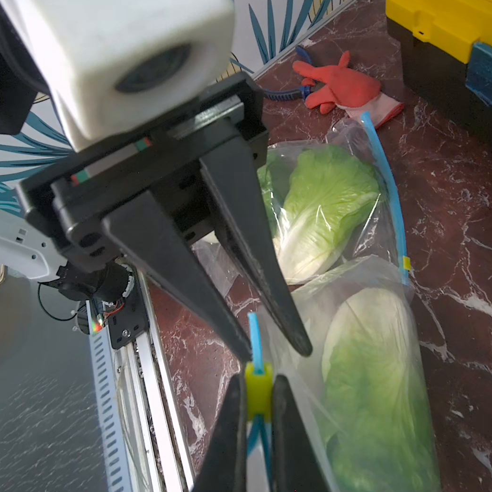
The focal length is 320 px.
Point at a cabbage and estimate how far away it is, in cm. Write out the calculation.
Position in the image: (335, 191)
Opposite edges: (284, 200), (351, 233)
Size in the image = √((351 - 284)² + (233 - 200)²) = 75 px
True size ≈ 9.1 cm
Distance = focal length × true size / size in the image = 320 × 9.1 / 75 = 38.8 cm
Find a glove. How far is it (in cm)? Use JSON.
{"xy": [351, 92], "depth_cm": 53.3}
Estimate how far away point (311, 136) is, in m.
0.564
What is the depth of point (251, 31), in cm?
70.3
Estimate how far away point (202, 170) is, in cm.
12.9
